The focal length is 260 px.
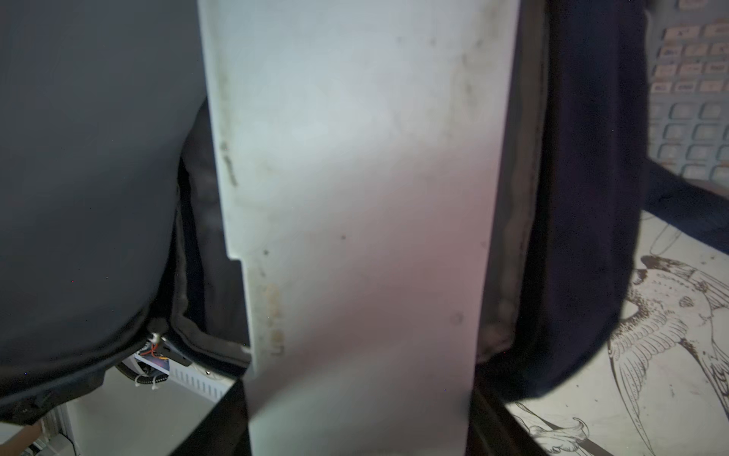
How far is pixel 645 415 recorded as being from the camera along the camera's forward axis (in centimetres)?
20.0

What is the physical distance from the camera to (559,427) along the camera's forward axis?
22.3 centimetres

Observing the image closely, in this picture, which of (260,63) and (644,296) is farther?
(644,296)

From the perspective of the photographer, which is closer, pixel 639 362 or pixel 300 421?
pixel 300 421

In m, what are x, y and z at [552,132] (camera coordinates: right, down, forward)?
(0.061, -0.026, 0.081)

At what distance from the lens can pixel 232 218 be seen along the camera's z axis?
0.055 metres

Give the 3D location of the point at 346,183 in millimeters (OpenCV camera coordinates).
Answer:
(-2, -8, 55)

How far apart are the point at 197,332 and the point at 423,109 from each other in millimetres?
176

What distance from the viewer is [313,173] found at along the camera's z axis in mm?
54

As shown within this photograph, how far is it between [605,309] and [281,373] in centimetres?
10.0

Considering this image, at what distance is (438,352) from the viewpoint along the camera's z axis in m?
0.062

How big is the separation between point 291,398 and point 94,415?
0.774 m

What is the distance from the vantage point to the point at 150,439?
1.529 feet

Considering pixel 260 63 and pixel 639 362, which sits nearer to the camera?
pixel 260 63

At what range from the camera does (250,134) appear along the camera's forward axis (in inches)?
2.08

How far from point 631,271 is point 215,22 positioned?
13.3 cm

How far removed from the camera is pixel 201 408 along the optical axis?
392 mm
